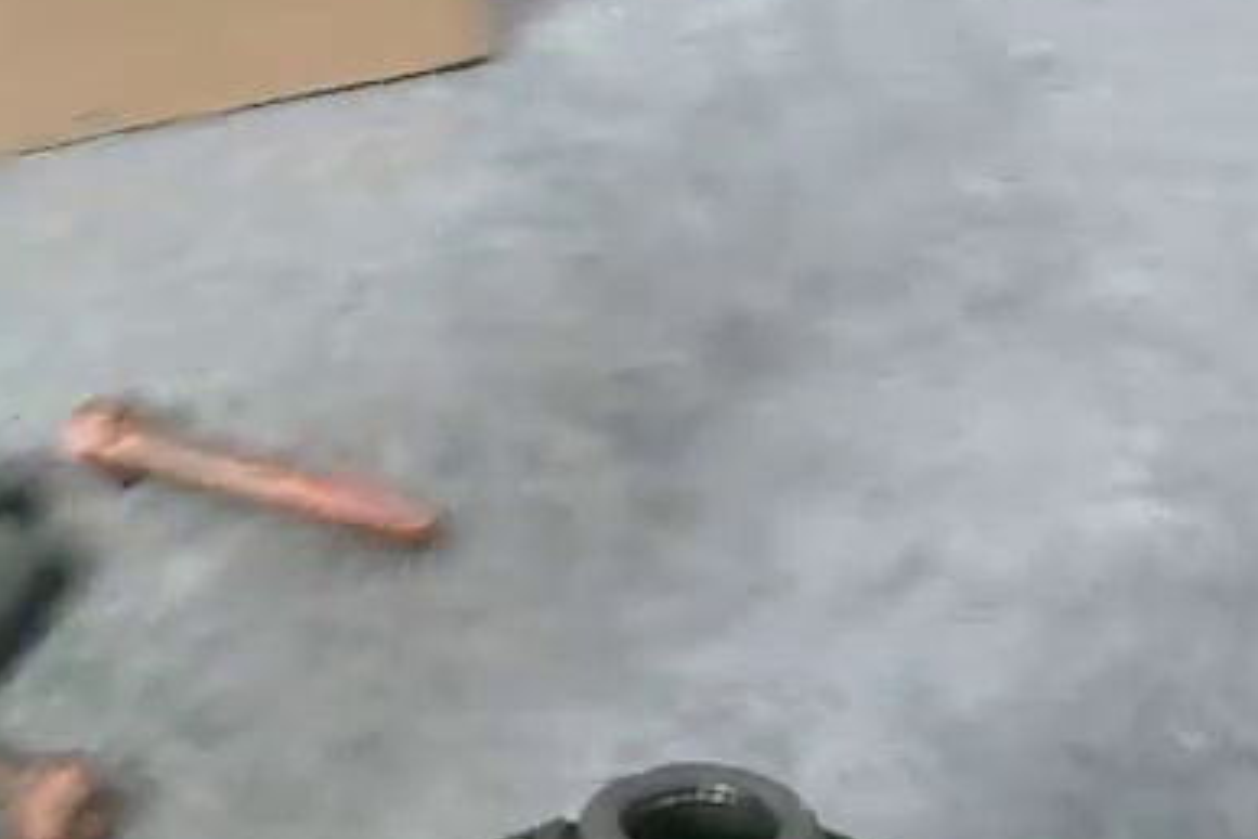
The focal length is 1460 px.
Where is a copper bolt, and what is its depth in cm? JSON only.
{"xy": [108, 434], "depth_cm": 28.9}
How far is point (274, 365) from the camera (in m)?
0.314
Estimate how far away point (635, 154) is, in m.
0.336
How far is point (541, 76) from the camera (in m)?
0.349
